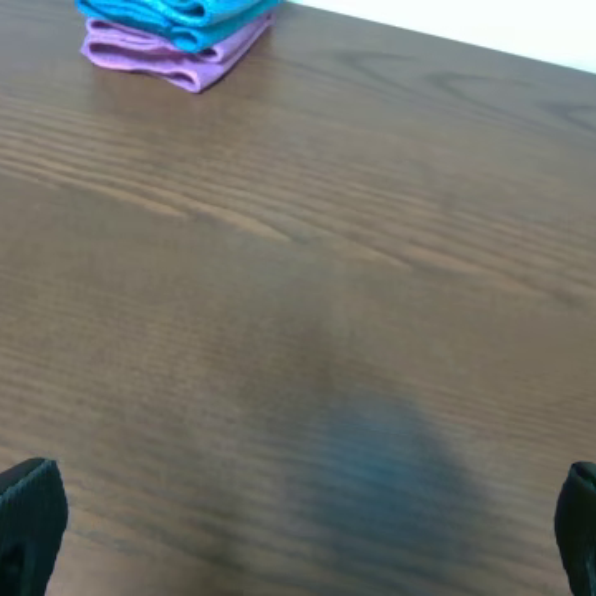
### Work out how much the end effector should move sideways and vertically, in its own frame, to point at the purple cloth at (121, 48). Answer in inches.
5.6in to the left, then 2.5in up

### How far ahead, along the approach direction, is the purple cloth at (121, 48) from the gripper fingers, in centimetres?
roughly 37.8cm

